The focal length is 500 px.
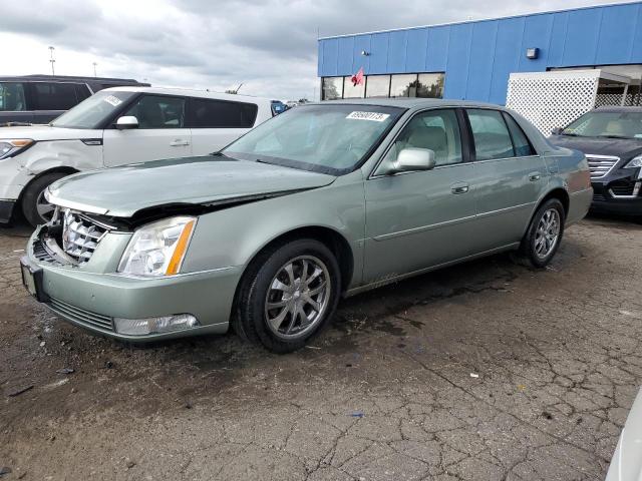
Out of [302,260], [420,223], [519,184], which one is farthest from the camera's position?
[519,184]

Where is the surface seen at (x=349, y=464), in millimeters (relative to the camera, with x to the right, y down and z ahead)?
(125, 982, 2211)

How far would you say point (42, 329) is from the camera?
135 inches

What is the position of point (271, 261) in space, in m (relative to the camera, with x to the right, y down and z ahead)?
(-0.28, 0.12, 2.88)

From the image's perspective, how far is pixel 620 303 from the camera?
4266 millimetres

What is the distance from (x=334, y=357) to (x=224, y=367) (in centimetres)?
68

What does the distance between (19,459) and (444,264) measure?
10.1 ft

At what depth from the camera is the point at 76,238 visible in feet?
9.45

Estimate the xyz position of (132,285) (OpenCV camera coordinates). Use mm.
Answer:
(-927, 220, 2488)

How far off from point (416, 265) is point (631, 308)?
1902 millimetres

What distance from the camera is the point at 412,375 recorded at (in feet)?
9.77

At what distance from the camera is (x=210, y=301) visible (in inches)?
106

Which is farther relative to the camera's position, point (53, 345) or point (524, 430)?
point (53, 345)

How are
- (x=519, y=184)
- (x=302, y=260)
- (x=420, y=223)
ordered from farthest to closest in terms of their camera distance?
1. (x=519, y=184)
2. (x=420, y=223)
3. (x=302, y=260)

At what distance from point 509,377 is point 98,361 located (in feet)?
8.04

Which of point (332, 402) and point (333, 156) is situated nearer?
point (332, 402)

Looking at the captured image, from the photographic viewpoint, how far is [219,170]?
3.26 meters

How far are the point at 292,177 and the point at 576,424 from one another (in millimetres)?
2068

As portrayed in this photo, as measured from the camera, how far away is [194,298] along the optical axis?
2.62 m

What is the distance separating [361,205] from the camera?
3297 millimetres

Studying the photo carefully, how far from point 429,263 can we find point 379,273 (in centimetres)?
57

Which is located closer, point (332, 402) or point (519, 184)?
point (332, 402)

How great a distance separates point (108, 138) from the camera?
6.12 meters
